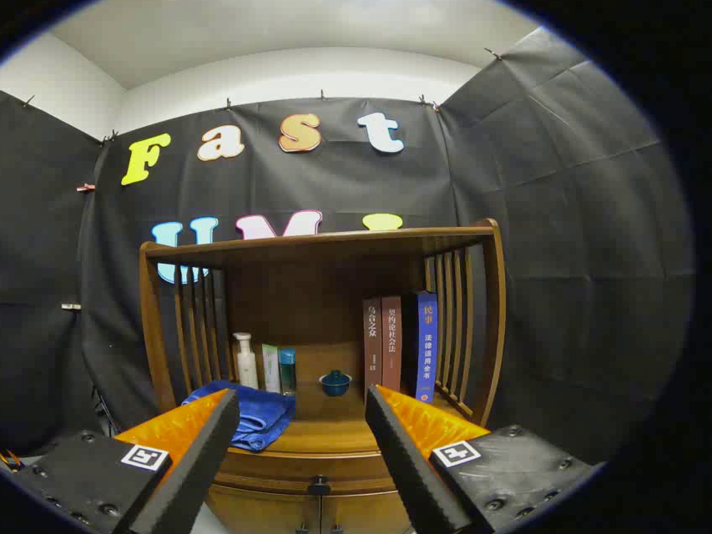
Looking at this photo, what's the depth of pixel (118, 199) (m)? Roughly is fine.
It's 0.92 m away.
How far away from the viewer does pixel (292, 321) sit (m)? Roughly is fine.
I'd say 0.68 m.
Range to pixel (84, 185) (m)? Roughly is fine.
About 0.82 m.
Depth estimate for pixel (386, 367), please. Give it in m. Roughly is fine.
Estimated at 0.53 m.
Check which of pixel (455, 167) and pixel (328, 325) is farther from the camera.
Pixel (455, 167), by depth.
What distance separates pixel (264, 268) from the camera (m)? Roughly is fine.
I'd estimate 0.69 m.
